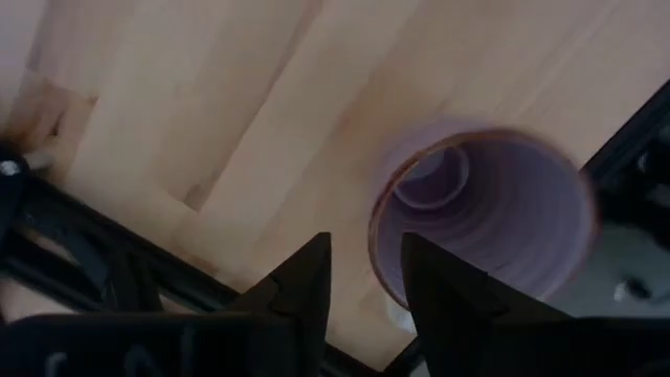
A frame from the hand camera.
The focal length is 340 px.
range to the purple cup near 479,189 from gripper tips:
14 centimetres
